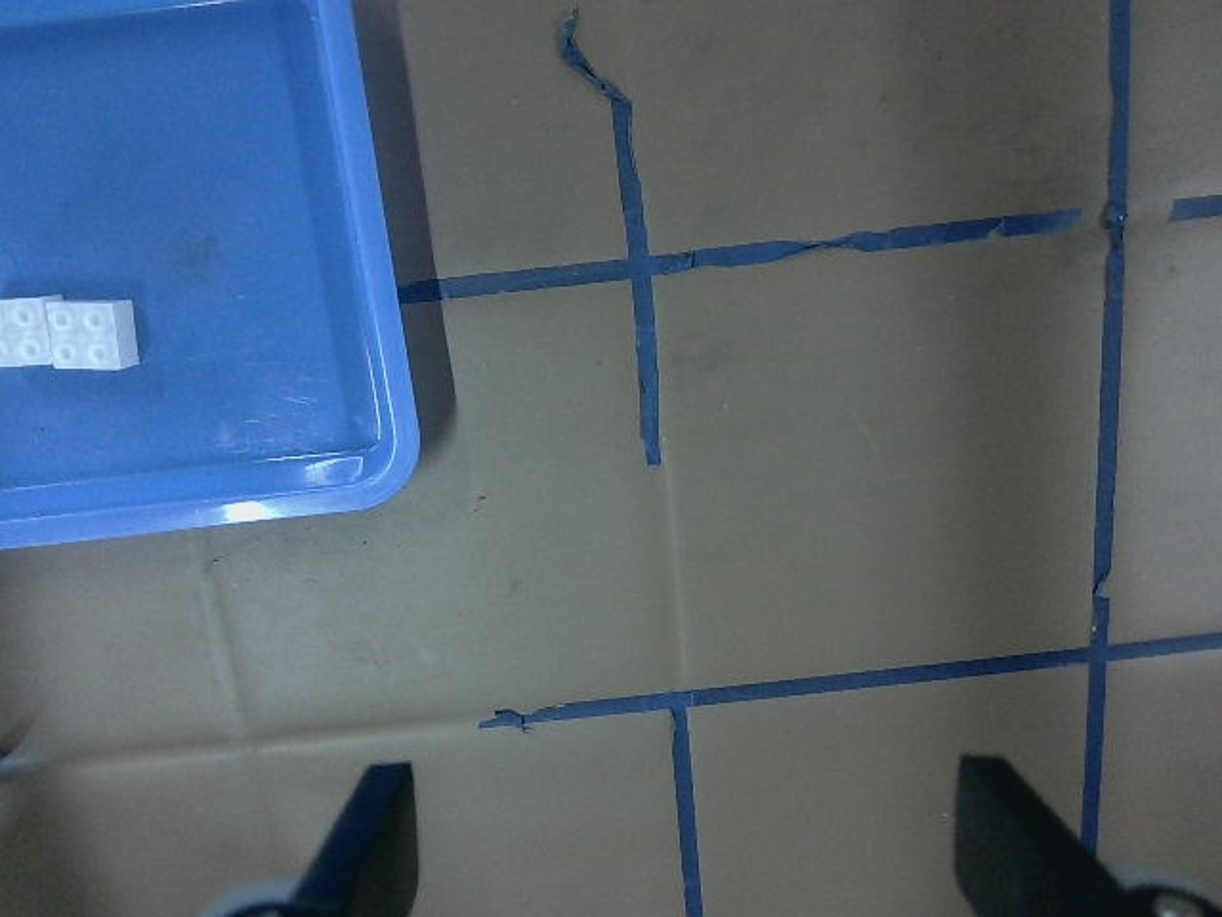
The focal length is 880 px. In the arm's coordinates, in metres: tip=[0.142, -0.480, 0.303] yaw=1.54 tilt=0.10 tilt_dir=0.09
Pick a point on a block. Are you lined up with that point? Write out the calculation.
Block: pixel (90, 333)
Going straight down, the gripper lands at: (632, 457)
Error right in the image ≈ -0.259 m
Error up in the image ≈ 0.071 m
Image right, in the arm's axes = (cos(yaw), sin(yaw)) = (cos(1.54), sin(1.54)) = (0.031, 1.000)
Image up, in the arm's axes = (-sin(yaw), cos(yaw)) = (-1.000, 0.031)
Move = error right × image right + error up × image up = -0.259 × (0.031, 1.000) + 0.071 × (-1.000, 0.031) = (-0.079, -0.257) m
New position = tip + move = (0.142, -0.480) + (-0.079, -0.257) = (0.063, -0.737) m
Length of the move = √((-0.079)² + (-0.257)²) = 0.269 m
Lined up (within 0.02 m)? 0.269 ≥ 0.02, so no
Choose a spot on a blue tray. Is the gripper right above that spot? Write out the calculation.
Blue tray: pixel (188, 172)
Going straight down, the gripper lands at: (632, 457)
Error right in the image ≈ -0.212 m
Error up in the image ≈ 0.146 m
Image right, in the arm's axes = (cos(yaw), sin(yaw)) = (cos(1.54), sin(1.54)) = (0.031, 1.000)
Image up, in the arm's axes = (-sin(yaw), cos(yaw)) = (-1.000, 0.031)
Move = error right × image right + error up × image up = -0.212 × (0.031, 1.000) + 0.146 × (-1.000, 0.031) = (-0.153, -0.207) m
New position = tip + move = (0.142, -0.480) + (-0.153, -0.207) = (-0.011, -0.687) m
Length of the move = √((-0.153)² + (-0.207)²) = 0.257 m
Lined up (within 0.02 m)? 0.257 ≥ 0.02, so no
